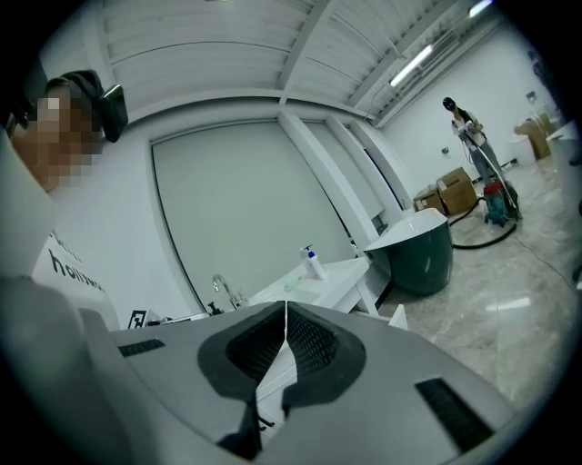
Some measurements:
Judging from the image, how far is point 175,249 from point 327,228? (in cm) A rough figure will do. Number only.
136
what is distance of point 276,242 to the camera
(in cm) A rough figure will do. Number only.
115
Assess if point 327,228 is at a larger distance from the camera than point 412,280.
yes
